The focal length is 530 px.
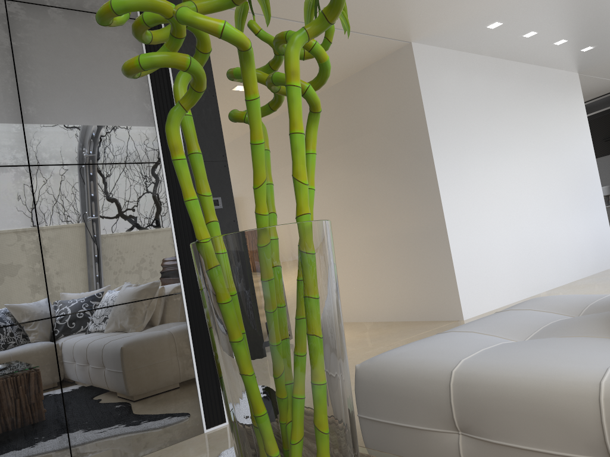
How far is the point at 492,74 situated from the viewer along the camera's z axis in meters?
6.35

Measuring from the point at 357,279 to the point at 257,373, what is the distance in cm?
585

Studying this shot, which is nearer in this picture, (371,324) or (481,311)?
(481,311)

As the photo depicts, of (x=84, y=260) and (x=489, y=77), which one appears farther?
(x=489, y=77)

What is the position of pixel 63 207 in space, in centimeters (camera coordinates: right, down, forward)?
(-126, -11, 274)

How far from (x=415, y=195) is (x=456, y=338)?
3.74m

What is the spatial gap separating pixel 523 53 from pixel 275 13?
3660 millimetres

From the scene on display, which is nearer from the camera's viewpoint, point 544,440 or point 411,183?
point 544,440

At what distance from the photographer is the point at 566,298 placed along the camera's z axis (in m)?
2.50

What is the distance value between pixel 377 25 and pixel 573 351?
4.04m

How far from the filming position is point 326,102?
258 inches

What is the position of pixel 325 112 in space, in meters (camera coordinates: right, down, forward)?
(0.26, -1.45, 6.59)

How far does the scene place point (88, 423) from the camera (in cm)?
266

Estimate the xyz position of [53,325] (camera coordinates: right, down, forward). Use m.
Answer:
(-1.25, 0.48, 2.63)

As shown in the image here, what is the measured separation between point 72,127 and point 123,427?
5.30ft

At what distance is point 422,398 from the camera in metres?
1.76

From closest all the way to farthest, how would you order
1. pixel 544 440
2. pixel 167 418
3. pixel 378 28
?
pixel 544 440 → pixel 167 418 → pixel 378 28

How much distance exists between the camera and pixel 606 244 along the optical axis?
7.57m

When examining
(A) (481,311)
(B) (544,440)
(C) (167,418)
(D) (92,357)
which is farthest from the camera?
(A) (481,311)

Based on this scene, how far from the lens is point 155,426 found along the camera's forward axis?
2868 mm

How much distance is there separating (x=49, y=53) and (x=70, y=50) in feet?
0.38

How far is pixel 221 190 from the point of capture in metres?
3.34

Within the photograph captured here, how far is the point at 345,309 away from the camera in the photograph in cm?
666
